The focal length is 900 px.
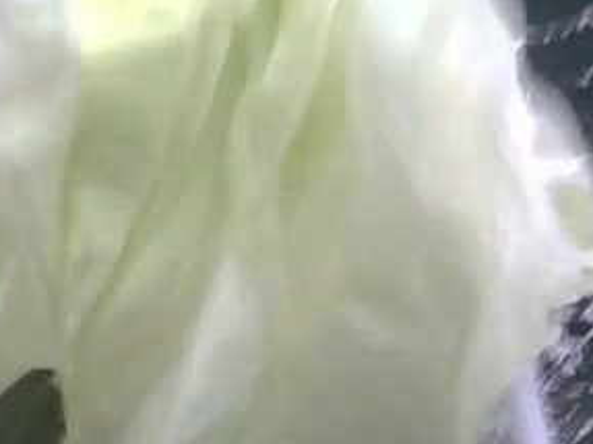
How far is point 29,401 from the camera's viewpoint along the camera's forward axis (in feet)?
0.40

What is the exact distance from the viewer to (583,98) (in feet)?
1.84

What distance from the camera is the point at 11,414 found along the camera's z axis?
11.4 centimetres

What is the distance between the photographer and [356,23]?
0.09 metres
